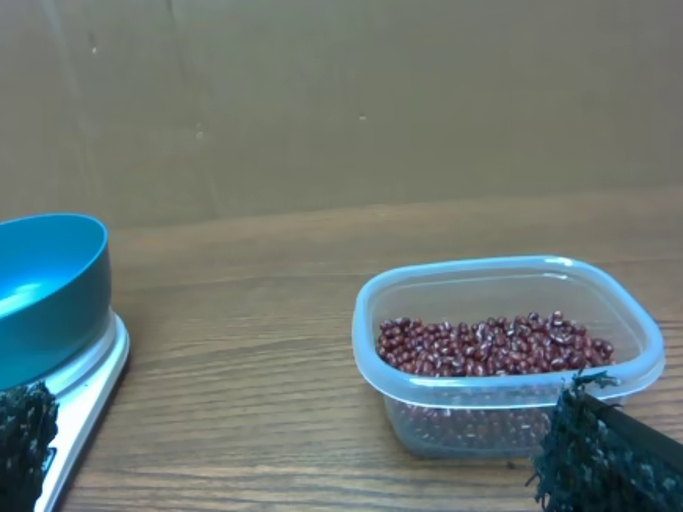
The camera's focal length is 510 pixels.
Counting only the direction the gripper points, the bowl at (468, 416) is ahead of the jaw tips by 5.0 inches.
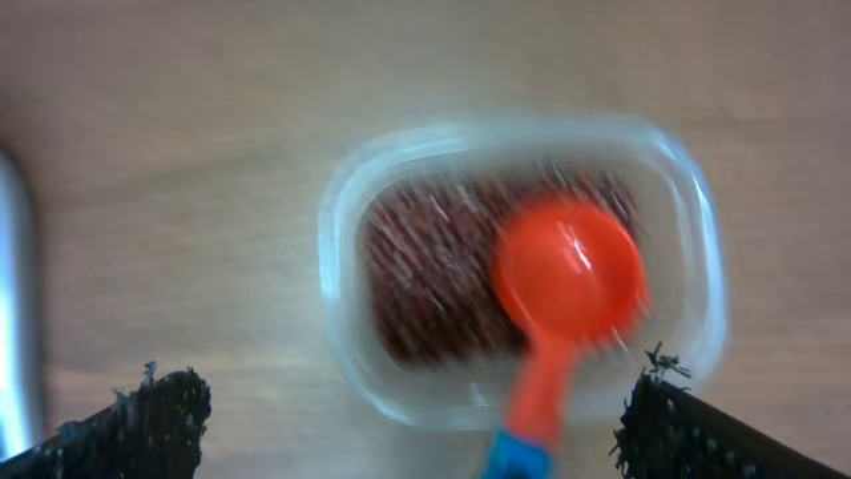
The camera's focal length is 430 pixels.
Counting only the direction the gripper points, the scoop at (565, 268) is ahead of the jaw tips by 3.6 inches.
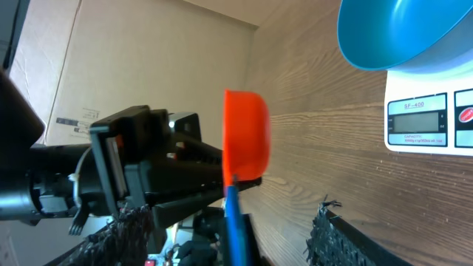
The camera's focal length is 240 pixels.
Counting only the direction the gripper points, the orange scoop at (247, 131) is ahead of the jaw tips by 2.2 inches.
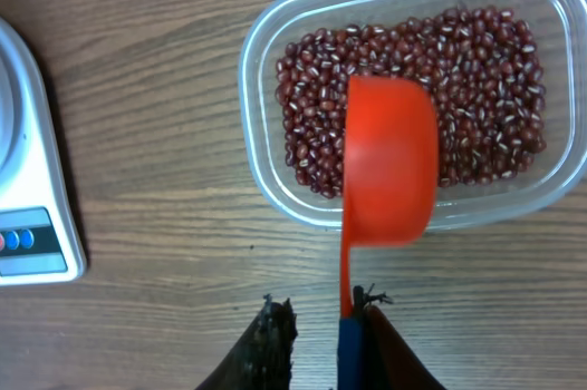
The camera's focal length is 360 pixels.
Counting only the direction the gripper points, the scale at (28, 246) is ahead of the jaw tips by 6.4 inches.
